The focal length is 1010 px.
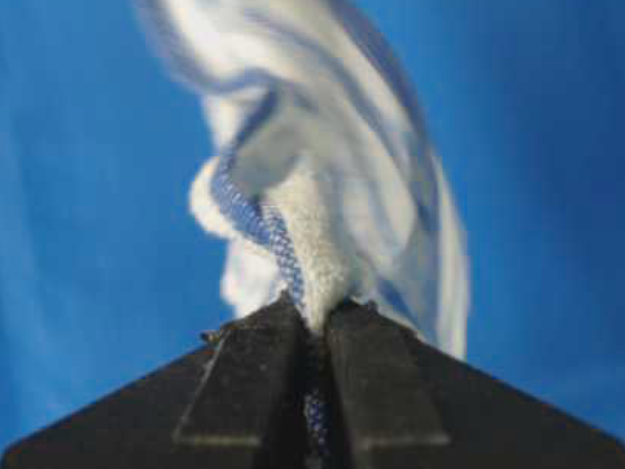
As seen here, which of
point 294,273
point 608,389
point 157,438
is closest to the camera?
point 157,438

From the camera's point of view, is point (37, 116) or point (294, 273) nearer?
point (294, 273)

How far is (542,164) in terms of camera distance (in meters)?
0.396

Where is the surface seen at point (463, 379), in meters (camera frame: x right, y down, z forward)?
(0.016, 0.015, 0.105)

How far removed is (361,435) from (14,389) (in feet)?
1.051

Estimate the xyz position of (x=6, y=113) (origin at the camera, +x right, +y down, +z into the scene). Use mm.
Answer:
(-124, -49, 411)

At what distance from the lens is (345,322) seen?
5.11 inches

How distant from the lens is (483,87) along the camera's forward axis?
0.405 meters

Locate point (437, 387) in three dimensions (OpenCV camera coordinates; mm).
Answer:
(13, 16, 102)

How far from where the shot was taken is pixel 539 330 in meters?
0.379

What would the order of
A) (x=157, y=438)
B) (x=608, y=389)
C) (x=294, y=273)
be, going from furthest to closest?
(x=608, y=389)
(x=294, y=273)
(x=157, y=438)

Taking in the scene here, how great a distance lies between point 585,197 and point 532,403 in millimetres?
309

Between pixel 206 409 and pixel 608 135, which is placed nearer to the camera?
pixel 206 409

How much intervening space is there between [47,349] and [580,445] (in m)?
0.330

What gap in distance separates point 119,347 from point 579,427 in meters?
0.316

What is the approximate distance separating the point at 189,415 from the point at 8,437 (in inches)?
12.25

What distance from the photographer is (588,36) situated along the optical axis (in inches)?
16.05

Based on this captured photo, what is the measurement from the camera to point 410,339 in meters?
0.122

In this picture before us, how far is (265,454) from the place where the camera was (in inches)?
3.69

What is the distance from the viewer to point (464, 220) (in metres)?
0.391

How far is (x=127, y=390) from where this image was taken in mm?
102

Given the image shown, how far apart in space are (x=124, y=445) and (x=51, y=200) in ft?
1.081

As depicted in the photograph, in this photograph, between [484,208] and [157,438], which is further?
[484,208]
